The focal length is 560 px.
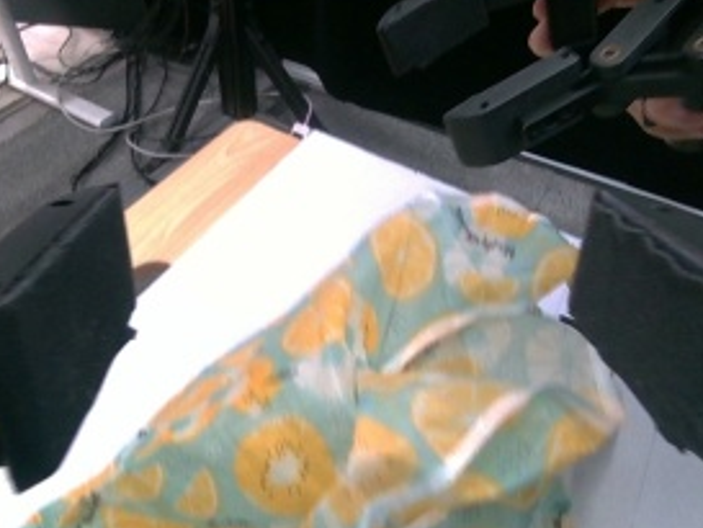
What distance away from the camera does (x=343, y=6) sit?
4.630ft

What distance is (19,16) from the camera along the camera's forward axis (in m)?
1.726

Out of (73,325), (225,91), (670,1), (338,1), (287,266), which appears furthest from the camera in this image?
(225,91)

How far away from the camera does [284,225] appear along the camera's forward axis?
523 mm

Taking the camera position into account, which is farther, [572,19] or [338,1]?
[338,1]

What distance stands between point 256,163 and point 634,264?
0.555 m

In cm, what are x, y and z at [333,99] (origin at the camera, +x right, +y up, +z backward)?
(-6.0, 51.4, -175.0)

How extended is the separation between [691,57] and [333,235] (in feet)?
1.194

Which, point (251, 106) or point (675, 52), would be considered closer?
point (675, 52)

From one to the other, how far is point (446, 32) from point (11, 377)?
0.745 ft

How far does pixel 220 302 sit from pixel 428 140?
4.273 feet

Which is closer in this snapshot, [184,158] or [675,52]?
[675,52]

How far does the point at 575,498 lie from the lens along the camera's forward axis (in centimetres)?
37.7

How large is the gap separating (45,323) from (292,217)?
46.4 centimetres

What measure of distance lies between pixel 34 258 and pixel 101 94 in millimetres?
1899

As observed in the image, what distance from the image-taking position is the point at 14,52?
5.352ft

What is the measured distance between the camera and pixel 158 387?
0.395 meters

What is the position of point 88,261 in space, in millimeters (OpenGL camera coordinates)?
(-41, 0, -84)

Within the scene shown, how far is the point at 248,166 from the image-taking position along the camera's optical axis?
607 millimetres

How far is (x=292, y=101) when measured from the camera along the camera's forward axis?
1625 millimetres

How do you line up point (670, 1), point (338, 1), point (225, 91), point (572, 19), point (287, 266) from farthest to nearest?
point (225, 91)
point (338, 1)
point (287, 266)
point (572, 19)
point (670, 1)

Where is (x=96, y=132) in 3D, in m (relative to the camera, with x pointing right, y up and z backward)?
(-0.752, 0.387, -1.602)

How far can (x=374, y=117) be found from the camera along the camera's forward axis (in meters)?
1.710
